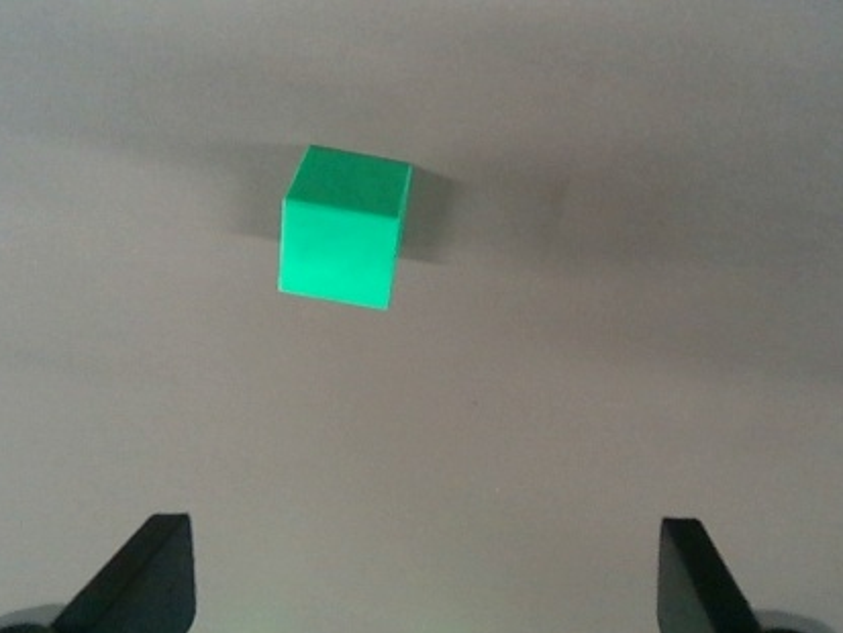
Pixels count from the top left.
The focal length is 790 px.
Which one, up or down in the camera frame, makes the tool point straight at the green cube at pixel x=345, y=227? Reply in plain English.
The gripper, to aim squarely at the green cube at pixel x=345, y=227, must move in the image up.
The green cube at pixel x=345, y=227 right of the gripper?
nope
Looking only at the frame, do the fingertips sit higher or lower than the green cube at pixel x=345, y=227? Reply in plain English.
In the frame, the fingertips appear lower than the green cube at pixel x=345, y=227.
